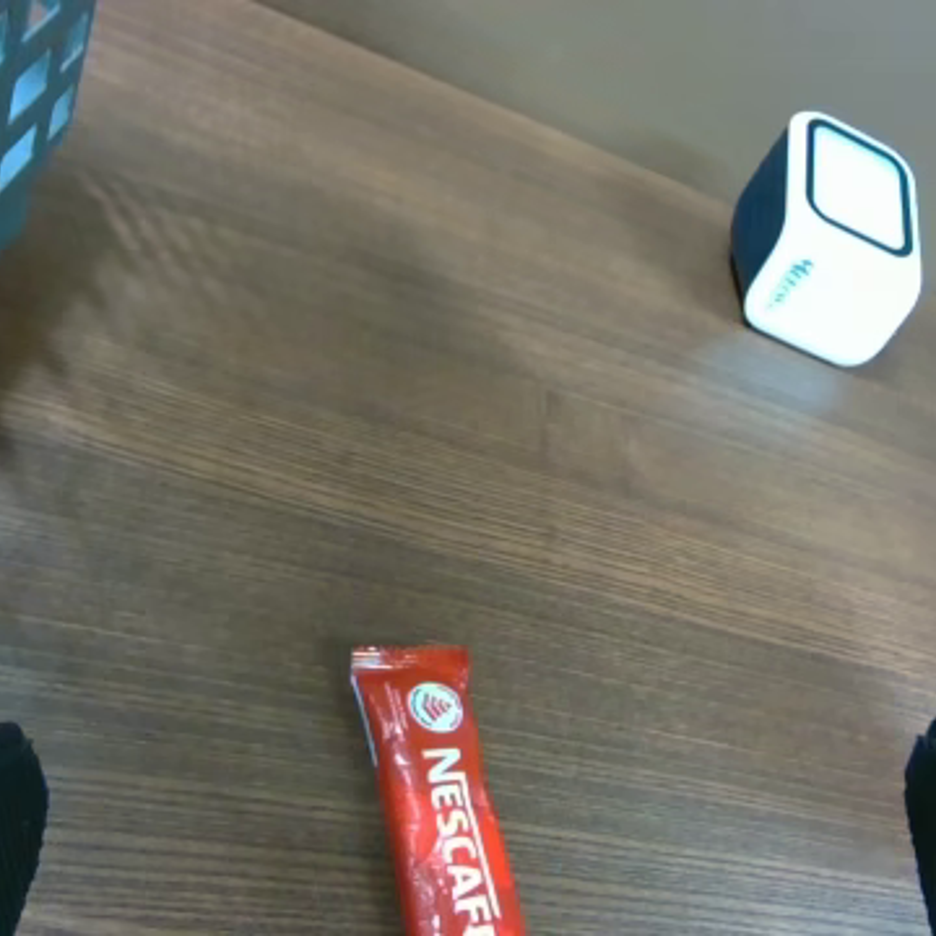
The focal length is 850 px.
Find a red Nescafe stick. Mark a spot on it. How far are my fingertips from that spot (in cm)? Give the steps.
Where the fingertips would meet: at (471, 768), depth ≈ 9.5 cm
Red Nescafe stick: at (406, 677), depth ≈ 22.2 cm
Forward = object depth - fingertip depth = 22.2 - 9.5 = 12.7 cm
Right of the fingertips ≈ -1.8 cm
Down from the fingertips ≈ 2.1 cm
Distance = √(forward² + right² + down²) = √(12.7² + (-1.8)² + 2.1²) = 13.0 cm
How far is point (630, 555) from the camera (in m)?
0.307
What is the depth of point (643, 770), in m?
0.247
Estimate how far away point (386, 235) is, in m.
0.385
